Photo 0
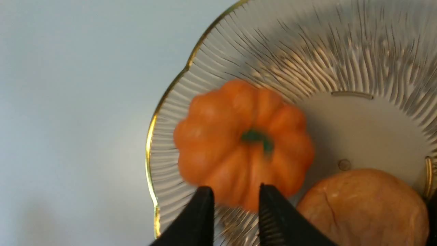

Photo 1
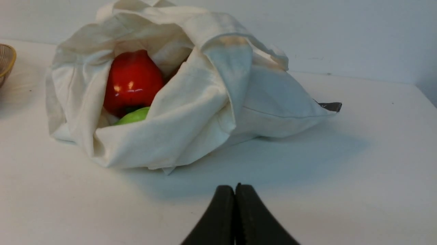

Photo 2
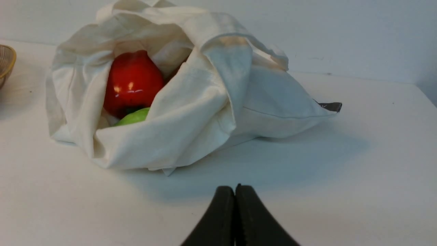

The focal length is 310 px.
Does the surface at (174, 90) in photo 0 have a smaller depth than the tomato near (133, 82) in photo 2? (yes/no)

yes

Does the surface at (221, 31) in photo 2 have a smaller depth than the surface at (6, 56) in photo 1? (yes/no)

yes

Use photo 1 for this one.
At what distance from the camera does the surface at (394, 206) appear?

11.4 inches

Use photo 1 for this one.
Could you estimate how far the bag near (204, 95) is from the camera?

9.5 inches

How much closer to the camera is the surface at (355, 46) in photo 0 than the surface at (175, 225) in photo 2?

1.7 inches

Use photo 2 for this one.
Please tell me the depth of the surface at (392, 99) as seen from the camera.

17.8 inches

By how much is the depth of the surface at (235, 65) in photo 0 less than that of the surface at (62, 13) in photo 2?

11.4 inches

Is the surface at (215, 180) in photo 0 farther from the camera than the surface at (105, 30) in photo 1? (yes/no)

no

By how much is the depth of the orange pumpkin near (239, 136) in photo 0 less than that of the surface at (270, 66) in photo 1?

4.3 inches

